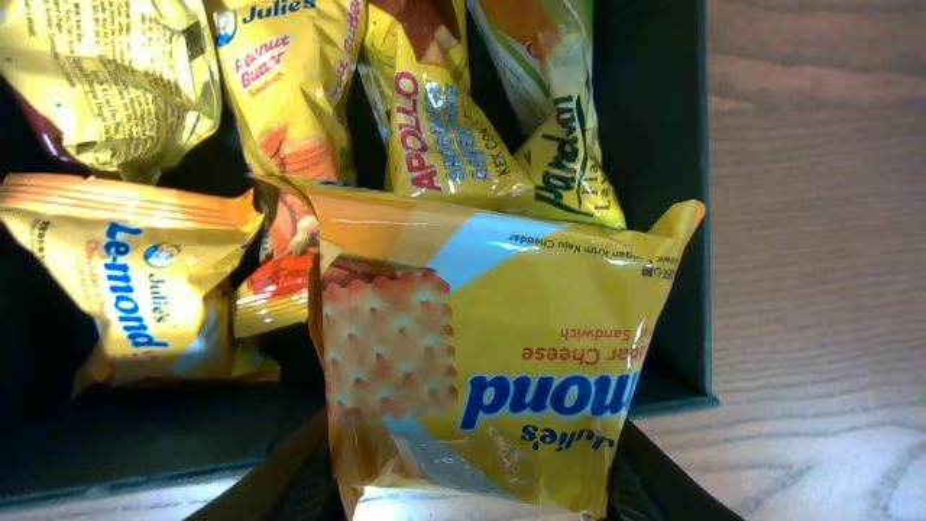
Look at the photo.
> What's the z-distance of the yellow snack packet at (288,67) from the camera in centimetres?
It's 13.8 cm away.
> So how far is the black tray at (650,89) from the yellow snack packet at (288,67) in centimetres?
I'd say 11.1 cm.
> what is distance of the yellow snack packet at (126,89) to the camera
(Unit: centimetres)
Looks like 14.0 cm.
